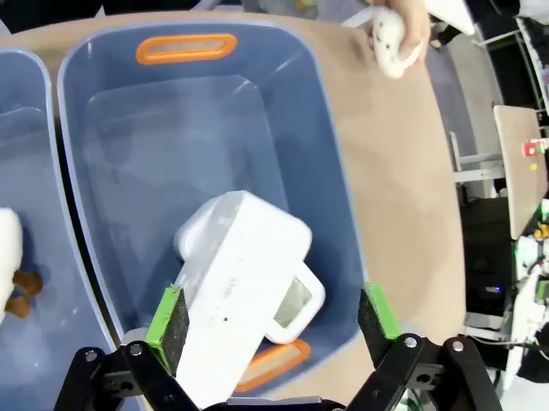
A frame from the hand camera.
- Need depth of the spot at pixel (160, 112) from the camera. A rough figure will do. Tell me briefly.
- Close to 26 centimeters.
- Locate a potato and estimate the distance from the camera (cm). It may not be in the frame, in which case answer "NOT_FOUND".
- NOT_FOUND
- Where in the image can you see a blue-grey basket? It may not be in the frame, in which case answer "NOT_FOUND".
- (95, 171)
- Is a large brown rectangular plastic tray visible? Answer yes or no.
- no
